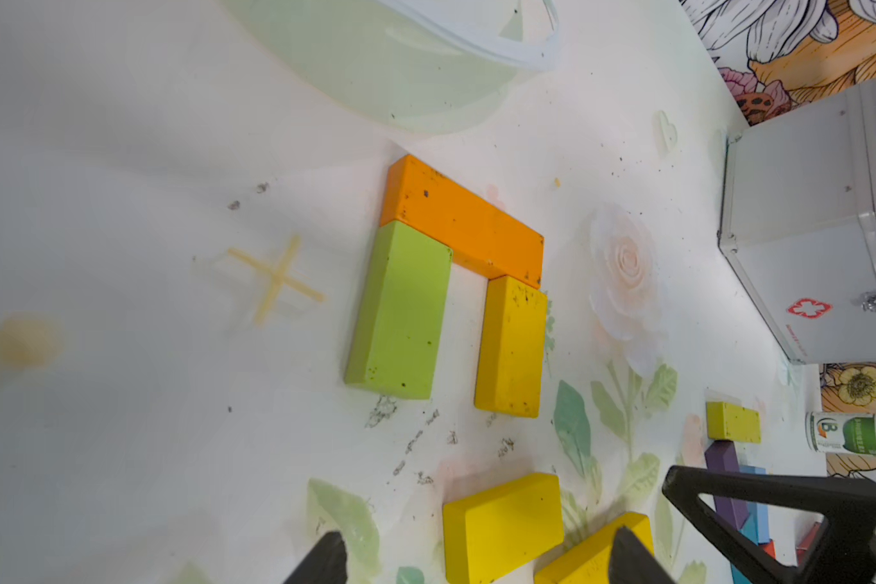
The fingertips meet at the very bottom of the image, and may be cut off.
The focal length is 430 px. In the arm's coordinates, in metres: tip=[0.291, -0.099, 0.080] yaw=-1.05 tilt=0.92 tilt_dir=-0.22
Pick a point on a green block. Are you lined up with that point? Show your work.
Green block: pixel (391, 366)
Where the gripper would land if it went straight down: (338, 493)
Error right in the picture ~ 0.012 m
Error up in the picture ~ 0.041 m
Picture right, in the arm's axes = (cos(yaw), sin(yaw)) = (cos(-1.05), sin(-1.05)) = (0.498, -0.867)
Picture up, in the arm's axes = (-sin(yaw), cos(yaw)) = (0.867, 0.498)
Move = error right * picture right + error up * picture up = 0.012 * (0.498, -0.867) + 0.041 * (0.867, 0.498) = (0.042, 0.010) m
New position = tip + move = (0.291, -0.099) + (0.042, 0.010) = (0.333, -0.089) m
Length of the move = sqrt(0.042**2 + 0.010**2) = 0.043 m
Lined up (within 0.02 m)? 0.043 >= 0.02, so no
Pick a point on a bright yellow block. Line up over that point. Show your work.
Bright yellow block: pixel (515, 313)
Where the gripper would land if it went straight down: (338, 493)
Error right in the picture ~ 0.079 m
Error up in the picture ~ 0.067 m
Picture right, in the arm's axes = (cos(yaw), sin(yaw)) = (cos(-1.05), sin(-1.05)) = (0.498, -0.867)
Picture up, in the arm's axes = (-sin(yaw), cos(yaw)) = (0.867, 0.498)
Move = error right * picture right + error up * picture up = 0.079 * (0.498, -0.867) + 0.067 * (0.867, 0.498) = (0.097, -0.035) m
New position = tip + move = (0.291, -0.099) + (0.097, -0.035) = (0.388, -0.134) m
Length of the move = sqrt(0.097**2 + (-0.035)**2) = 0.103 m
Lined up already (within 0.02 m)? 0.103 >= 0.02, so no
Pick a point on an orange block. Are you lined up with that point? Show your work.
Orange block: pixel (498, 246)
Where the gripper would land if it went straight down: (338, 493)
Error right in the picture ~ 0.069 m
Error up in the picture ~ 0.096 m
Picture right, in the arm's axes = (cos(yaw), sin(yaw)) = (cos(-1.05), sin(-1.05)) = (0.498, -0.867)
Picture up, in the arm's axes = (-sin(yaw), cos(yaw)) = (0.867, 0.498)
Move = error right * picture right + error up * picture up = 0.069 * (0.498, -0.867) + 0.096 * (0.867, 0.498) = (0.118, -0.012) m
New position = tip + move = (0.291, -0.099) + (0.118, -0.012) = (0.409, -0.111) m
Length of the move = sqrt(0.118**2 + (-0.012)**2) = 0.119 m
Lined up (within 0.02 m)? 0.119 >= 0.02, so no
